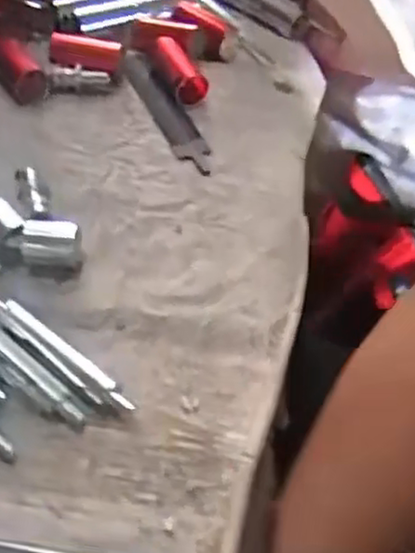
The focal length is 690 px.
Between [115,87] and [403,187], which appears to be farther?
[403,187]

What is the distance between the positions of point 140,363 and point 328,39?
407 millimetres

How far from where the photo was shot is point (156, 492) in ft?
1.154

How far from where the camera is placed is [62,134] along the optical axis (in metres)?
0.546

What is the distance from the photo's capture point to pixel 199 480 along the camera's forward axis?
0.355 metres

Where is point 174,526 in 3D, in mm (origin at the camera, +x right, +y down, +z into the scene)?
(-16, 122, 339)

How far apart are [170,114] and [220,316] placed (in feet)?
0.707

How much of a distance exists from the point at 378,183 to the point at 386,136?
0.057 m

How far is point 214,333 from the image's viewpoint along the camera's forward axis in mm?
418

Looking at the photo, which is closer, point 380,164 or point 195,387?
point 195,387

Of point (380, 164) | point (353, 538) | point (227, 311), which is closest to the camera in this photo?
point (353, 538)

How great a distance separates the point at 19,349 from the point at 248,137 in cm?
27.0

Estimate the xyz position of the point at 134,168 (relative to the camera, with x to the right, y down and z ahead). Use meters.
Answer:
(-0.055, -0.081, 0.517)

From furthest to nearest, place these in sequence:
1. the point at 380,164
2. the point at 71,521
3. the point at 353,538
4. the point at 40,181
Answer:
the point at 380,164
the point at 40,181
the point at 353,538
the point at 71,521

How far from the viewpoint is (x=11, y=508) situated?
0.342m

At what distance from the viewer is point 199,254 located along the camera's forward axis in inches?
18.19

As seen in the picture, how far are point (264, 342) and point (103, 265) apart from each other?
0.384 feet

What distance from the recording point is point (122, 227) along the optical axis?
476mm

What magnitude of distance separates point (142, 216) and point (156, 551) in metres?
0.232

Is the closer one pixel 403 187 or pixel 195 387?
pixel 195 387

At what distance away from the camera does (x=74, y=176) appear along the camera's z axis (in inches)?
19.95

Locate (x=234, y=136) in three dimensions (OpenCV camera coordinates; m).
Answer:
(0.021, -0.113, 0.553)

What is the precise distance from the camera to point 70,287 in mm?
437
